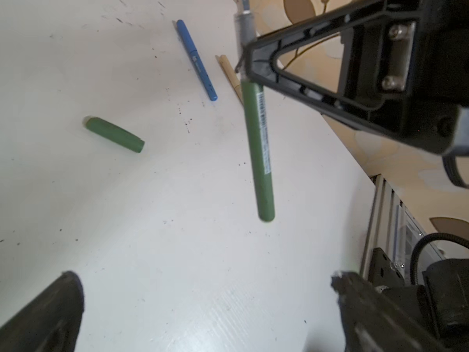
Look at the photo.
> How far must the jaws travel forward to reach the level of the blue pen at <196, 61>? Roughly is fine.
13 in ahead.
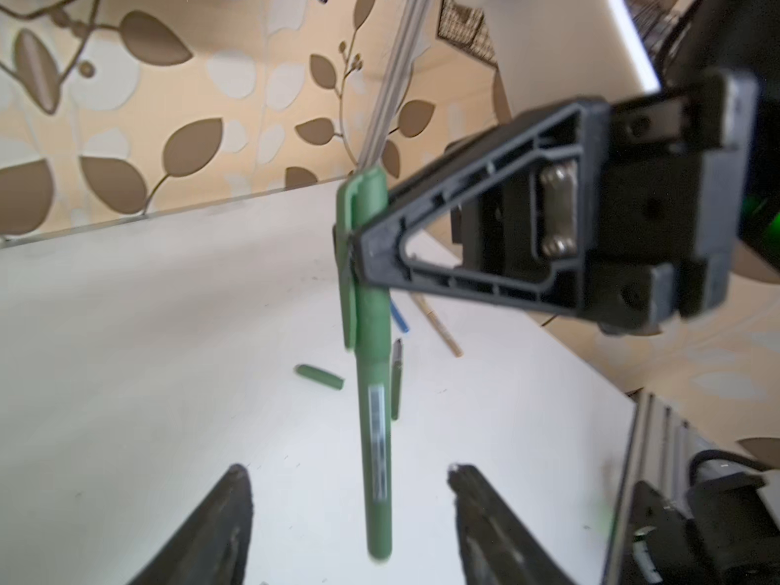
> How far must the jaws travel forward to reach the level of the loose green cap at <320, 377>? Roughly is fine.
10 in ahead.
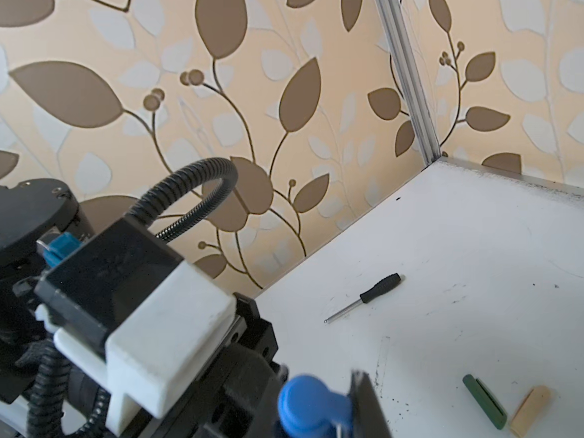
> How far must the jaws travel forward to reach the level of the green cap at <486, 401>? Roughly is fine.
7 in ahead.
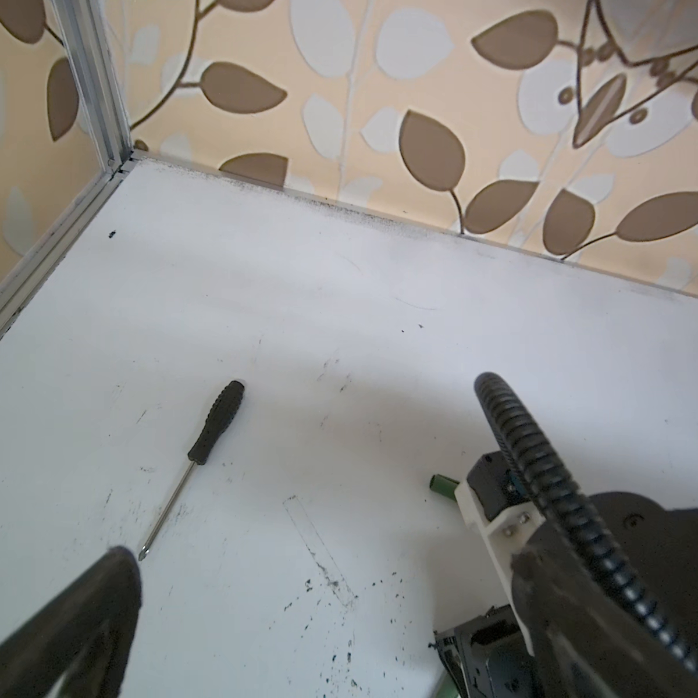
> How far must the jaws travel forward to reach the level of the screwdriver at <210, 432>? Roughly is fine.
8 in ahead.
